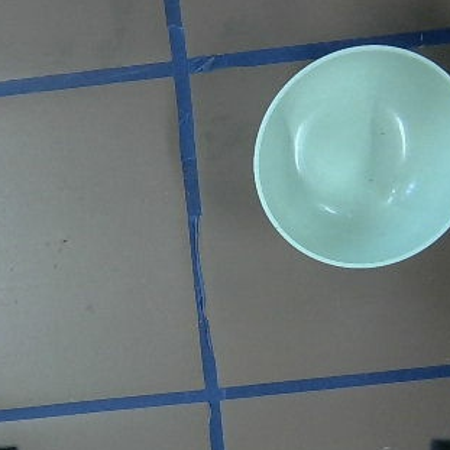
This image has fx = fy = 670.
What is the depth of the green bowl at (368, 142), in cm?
40.7
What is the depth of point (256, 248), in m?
0.475
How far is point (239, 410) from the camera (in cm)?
50.4
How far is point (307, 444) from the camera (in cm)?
51.1
